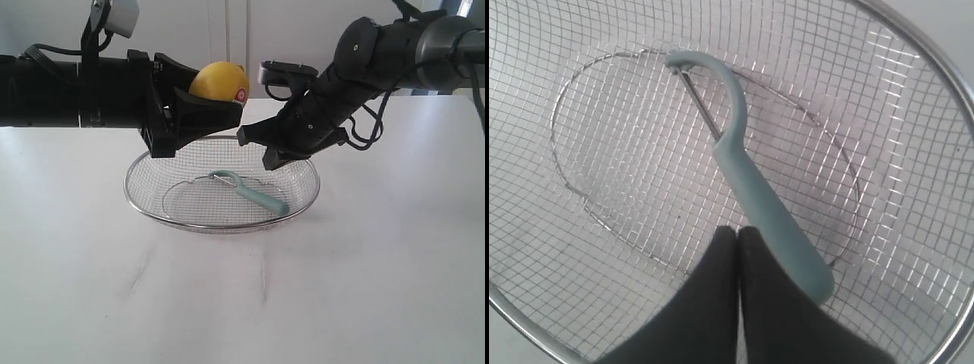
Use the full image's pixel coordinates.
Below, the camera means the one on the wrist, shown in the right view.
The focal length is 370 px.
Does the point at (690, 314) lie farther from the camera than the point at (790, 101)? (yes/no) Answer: no
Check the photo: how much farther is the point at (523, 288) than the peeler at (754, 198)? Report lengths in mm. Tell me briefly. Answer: 69 millimetres, approximately.
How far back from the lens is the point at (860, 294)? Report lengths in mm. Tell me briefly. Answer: About 197 millimetres.
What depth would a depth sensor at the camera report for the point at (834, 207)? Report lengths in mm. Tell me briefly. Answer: Estimated at 201 millimetres.
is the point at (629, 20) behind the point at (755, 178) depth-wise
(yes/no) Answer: yes
